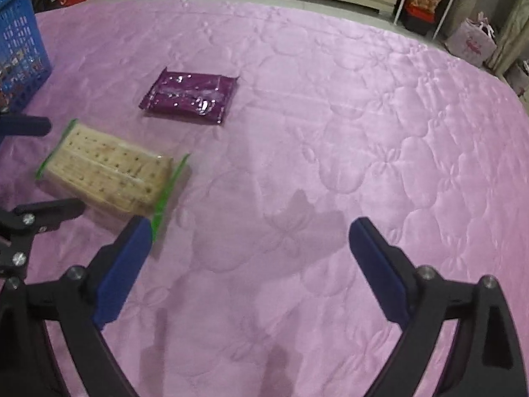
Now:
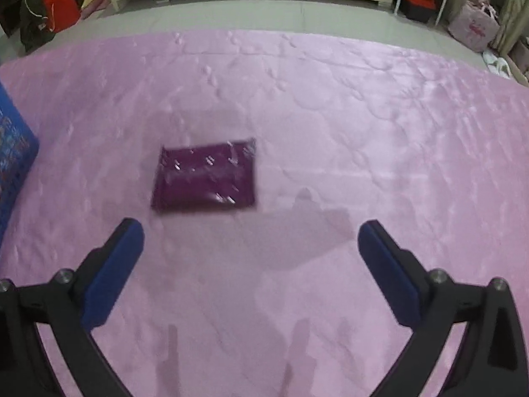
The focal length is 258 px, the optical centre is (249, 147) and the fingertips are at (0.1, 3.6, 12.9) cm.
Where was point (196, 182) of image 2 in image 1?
[183, 97]
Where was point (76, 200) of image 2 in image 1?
[79, 105]
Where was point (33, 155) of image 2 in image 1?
[45, 78]
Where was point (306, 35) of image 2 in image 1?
[292, 9]
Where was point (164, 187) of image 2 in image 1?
[155, 97]
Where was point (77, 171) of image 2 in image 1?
[84, 86]
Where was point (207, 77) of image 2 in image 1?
[204, 28]
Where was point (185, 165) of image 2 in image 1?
[175, 84]
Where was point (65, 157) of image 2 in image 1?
[75, 77]
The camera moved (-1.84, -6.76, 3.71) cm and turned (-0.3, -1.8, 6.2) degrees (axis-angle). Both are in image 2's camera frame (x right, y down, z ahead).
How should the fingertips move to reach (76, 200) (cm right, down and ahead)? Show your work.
Same point in image 1: (79, 105)
Lens distortion: too large to triangulate
Estimated depth: about 17.7 cm
Right of the camera: about -14.5 cm
Down from the camera: about 4.4 cm
Offset = (right, down, depth) - fingertips = (-14.5, 4.4, 17.7) - (0.1, 3.6, 12.9) = (-14.6, 0.8, 4.8) cm
Between the fingers? no
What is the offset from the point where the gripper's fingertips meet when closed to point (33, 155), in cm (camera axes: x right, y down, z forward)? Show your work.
Same point in image 1: (45, 78)
Lens distortion: too large to triangulate
Estimated depth: about 19.7 cm
Right of the camera: about -22.4 cm
Down from the camera: about 0.9 cm
Offset = (right, down, depth) - fingertips = (-22.4, 0.9, 19.7) - (0.1, 3.6, 12.9) = (-22.5, -2.7, 6.8) cm
Between the fingers? no
